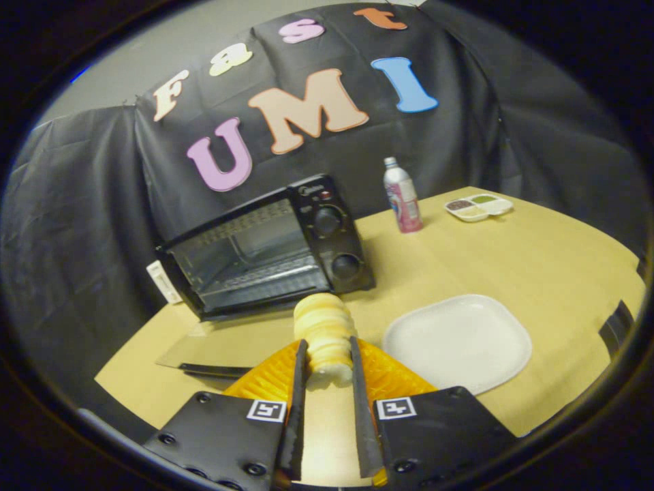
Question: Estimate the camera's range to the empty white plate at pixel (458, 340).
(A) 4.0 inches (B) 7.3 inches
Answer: B

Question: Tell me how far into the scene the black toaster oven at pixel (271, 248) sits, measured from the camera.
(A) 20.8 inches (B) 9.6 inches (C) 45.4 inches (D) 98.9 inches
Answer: A

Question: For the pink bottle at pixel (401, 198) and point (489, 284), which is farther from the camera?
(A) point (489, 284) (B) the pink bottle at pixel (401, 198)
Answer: B

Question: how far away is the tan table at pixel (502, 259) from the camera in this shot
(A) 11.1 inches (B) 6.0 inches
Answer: A

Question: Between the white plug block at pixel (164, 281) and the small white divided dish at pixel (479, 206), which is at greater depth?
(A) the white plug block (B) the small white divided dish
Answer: A

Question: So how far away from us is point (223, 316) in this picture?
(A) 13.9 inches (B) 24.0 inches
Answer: A

